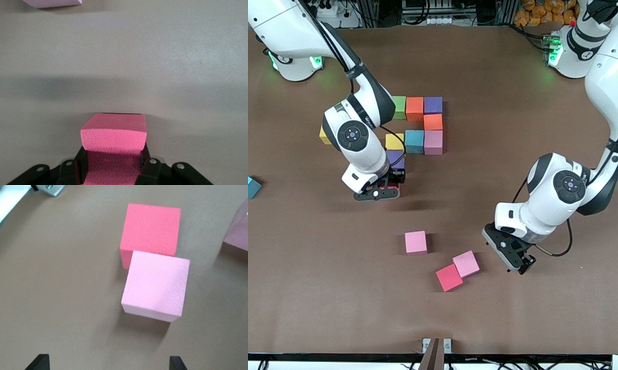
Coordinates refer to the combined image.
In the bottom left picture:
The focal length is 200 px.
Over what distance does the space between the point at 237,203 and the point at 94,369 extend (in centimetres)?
30.0

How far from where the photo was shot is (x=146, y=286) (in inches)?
8.23

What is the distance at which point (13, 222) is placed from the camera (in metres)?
0.319

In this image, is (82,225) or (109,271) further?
(82,225)

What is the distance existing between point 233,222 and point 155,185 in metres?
0.125

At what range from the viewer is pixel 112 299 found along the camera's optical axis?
0.883 feet

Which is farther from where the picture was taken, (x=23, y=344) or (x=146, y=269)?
(x=23, y=344)

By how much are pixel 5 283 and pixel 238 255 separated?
0.325m

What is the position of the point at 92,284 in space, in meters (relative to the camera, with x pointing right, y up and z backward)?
(-0.043, -0.010, -0.278)

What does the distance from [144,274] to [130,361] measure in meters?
0.112

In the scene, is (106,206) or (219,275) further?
(106,206)

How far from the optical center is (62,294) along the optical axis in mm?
278

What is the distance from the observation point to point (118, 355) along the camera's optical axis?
247 mm

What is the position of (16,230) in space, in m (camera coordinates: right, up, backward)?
(-0.165, 0.073, -0.314)

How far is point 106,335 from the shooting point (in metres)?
0.256

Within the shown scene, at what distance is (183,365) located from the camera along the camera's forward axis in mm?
130

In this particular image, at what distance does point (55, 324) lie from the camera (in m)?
0.266

